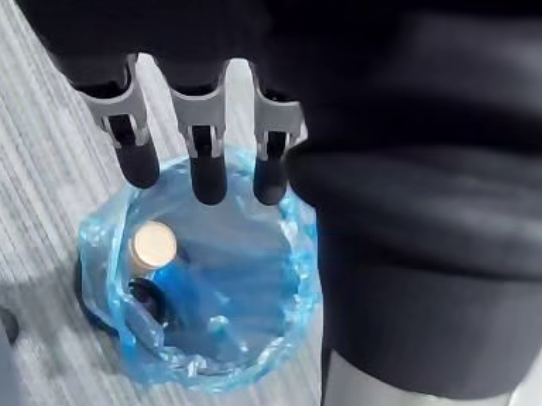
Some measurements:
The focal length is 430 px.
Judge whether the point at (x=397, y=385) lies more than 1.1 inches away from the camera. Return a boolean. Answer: true
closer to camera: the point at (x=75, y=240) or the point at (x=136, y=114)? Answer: Between the point at (x=75, y=240) and the point at (x=136, y=114), the one that comes first in depth is the point at (x=136, y=114).
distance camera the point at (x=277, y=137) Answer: The image puts the point at (x=277, y=137) at a depth of 5.9 inches.
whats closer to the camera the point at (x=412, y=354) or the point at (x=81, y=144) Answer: Between the point at (x=412, y=354) and the point at (x=81, y=144), the one more in the foreground is the point at (x=412, y=354).
